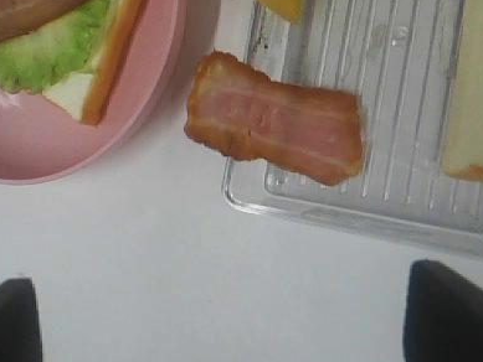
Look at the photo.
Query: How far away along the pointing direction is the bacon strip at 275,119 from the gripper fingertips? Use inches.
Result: 7 in ahead.
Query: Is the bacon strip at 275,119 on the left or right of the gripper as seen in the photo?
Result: Hmm, right.
